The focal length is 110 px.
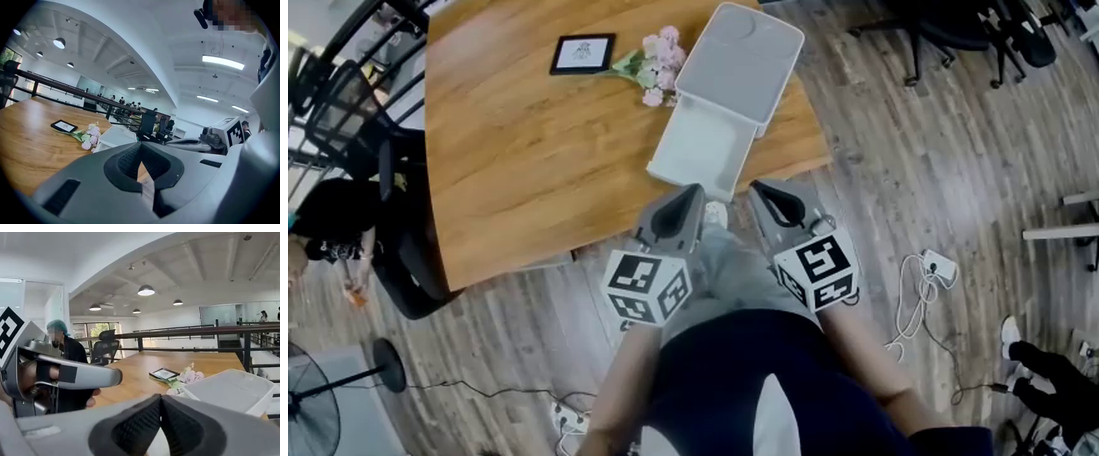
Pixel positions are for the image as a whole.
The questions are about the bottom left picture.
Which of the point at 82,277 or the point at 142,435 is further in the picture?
the point at 82,277

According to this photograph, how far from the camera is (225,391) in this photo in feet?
0.87

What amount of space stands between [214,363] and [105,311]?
20.015 feet

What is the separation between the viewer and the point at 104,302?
18.485 feet

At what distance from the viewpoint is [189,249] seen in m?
2.47

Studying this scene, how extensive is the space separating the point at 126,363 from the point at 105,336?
3.108 ft

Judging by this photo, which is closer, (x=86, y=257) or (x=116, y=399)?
(x=116, y=399)

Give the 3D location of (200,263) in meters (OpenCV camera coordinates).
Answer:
(2.071, -2.897, 3.114)

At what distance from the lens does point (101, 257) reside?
1781mm

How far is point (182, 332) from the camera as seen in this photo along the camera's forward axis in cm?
113.9

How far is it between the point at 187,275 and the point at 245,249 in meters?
2.38

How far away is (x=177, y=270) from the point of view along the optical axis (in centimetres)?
365.4

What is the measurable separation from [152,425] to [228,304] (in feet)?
19.19

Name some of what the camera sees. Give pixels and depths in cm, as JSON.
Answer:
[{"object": "black railing", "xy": [246, 330], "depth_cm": 75.6}, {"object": "box", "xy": [231, 389], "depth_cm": 26.3}]

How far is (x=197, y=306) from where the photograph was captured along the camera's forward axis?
4.69 metres

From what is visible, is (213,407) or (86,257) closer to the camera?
(213,407)

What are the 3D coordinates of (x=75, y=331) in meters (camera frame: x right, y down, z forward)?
(-3.661, -0.667, 6.126)

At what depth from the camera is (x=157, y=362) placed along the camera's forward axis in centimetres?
89.1
